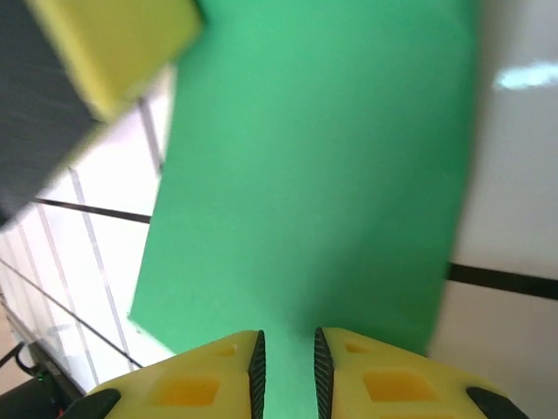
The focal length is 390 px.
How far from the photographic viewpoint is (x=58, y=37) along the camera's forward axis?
81mm

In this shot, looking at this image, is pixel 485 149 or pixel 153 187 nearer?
pixel 485 149

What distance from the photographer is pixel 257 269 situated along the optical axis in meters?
0.122

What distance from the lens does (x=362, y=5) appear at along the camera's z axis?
0.074 meters

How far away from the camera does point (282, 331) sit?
0.121 metres

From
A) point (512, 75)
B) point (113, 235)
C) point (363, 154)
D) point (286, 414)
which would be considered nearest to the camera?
point (512, 75)

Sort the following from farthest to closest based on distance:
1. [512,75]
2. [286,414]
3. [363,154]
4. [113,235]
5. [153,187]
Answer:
[113,235], [153,187], [286,414], [363,154], [512,75]

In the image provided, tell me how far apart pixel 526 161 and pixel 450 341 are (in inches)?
1.63

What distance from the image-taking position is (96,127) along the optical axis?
91 millimetres

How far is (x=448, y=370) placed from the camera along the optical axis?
68 millimetres

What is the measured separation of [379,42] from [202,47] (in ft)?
0.183

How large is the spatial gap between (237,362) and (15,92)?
7.4 cm

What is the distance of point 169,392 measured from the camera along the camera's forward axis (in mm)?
71

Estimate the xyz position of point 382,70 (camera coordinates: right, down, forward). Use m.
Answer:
(0.020, -0.027, 0.075)

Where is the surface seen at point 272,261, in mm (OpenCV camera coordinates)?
(-2, 15, 116)

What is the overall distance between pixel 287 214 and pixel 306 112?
0.029 m

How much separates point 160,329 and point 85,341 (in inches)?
6.72

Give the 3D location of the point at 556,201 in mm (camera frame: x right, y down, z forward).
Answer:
(45, -1, 61)

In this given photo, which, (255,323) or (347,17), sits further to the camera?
(255,323)

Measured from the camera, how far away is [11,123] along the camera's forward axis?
0.087 meters

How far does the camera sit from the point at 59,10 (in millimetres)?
79

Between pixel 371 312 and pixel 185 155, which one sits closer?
pixel 371 312

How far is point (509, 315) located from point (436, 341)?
0.71 inches
